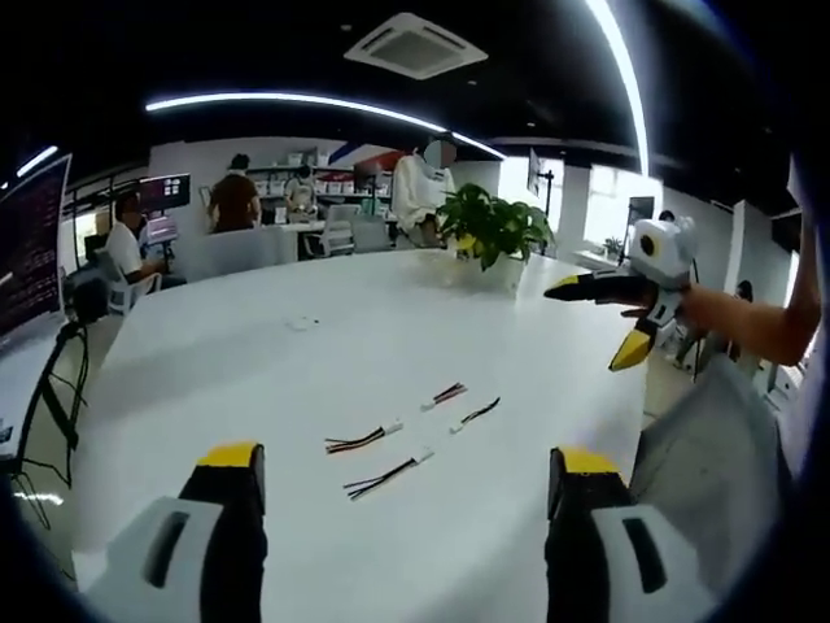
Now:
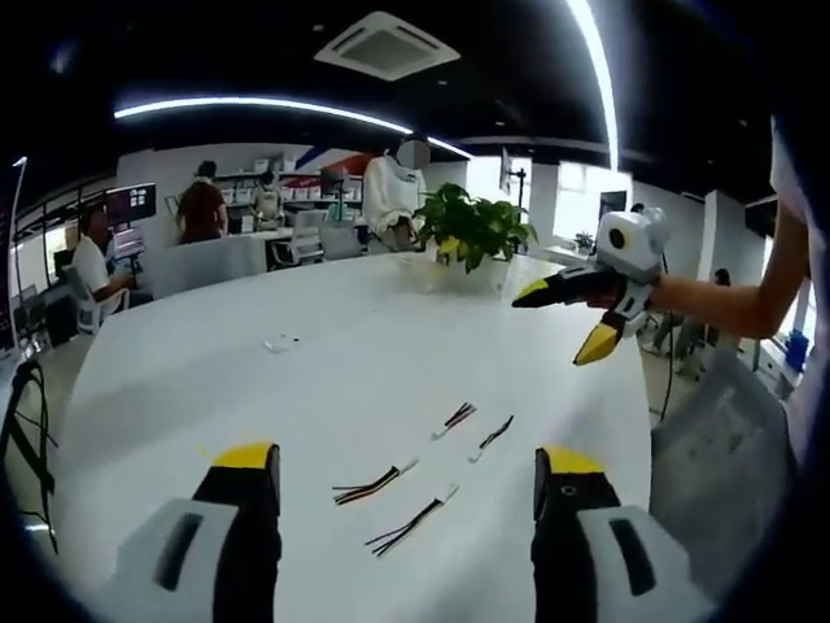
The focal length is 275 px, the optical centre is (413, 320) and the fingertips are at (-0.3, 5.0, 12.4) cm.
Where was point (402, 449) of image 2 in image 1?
[390, 413]
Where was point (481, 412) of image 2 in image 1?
[471, 392]
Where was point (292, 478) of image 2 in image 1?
[290, 435]
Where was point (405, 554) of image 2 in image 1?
[377, 501]
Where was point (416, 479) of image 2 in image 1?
[398, 440]
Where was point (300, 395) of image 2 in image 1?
[311, 367]
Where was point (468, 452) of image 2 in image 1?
[451, 424]
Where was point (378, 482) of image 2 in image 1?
[365, 438]
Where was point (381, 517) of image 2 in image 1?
[362, 467]
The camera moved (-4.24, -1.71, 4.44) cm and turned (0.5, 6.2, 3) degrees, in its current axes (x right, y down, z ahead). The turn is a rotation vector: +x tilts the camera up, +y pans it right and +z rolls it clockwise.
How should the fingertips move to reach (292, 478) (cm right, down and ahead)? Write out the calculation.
Same point in image 1: (290, 435)
Lens distortion: too large to triangulate
Depth by eye ≈ 21.8 cm
Right of the camera ≈ -11.9 cm
Down from the camera ≈ 15.5 cm
Offset = (right, down, depth) − fingertips = (-11.9, 15.5, 21.8) − (-0.3, 5.0, 12.4) = (-11.6, 10.5, 9.4) cm
Between the fingers? no
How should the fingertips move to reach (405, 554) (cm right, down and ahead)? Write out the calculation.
Same point in image 1: (377, 501)
Lens distortion: too large to triangulate
Depth by eye ≈ 15.9 cm
Right of the camera ≈ -0.7 cm
Down from the camera ≈ 18.6 cm
Offset = (right, down, depth) − fingertips = (-0.7, 18.6, 15.9) − (-0.3, 5.0, 12.4) = (-0.4, 13.6, 3.5) cm
Between the fingers? no
